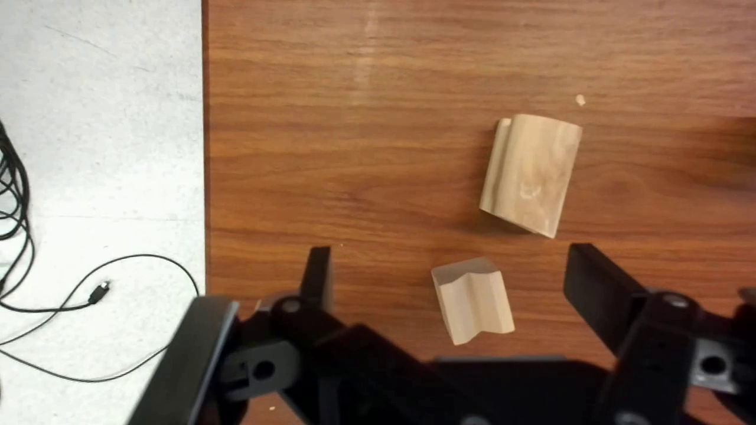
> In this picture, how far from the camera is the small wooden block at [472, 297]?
8.0 inches.
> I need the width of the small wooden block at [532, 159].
1.4 inches.
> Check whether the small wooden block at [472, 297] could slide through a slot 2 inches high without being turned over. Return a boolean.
True
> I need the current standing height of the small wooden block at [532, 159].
1.3 inches.
